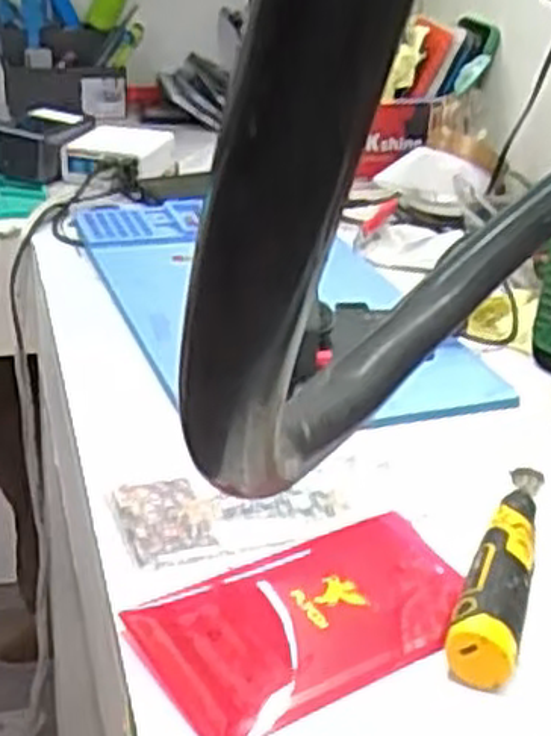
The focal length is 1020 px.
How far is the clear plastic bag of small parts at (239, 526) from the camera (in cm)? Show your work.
Edge pixels: (116, 527), (350, 492)
Physical size across the view ≈ 12.4 cm
Apparent size = √((350 - 116)² + (527 - 492)²) = 237 px
Depth = focal length × physical size / apparent size = 1020 × 12.4 / 237 = 53.4 cm
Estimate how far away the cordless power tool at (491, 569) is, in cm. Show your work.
Edge pixels: (514, 469), (476, 690)
Physical size across the view ≈ 11.1 cm
Apparent size = √((514 - 476)² + (690 - 469)²) = 224 px
Depth = focal length × physical size / apparent size = 1020 × 11.1 / 224 = 50.5 cm
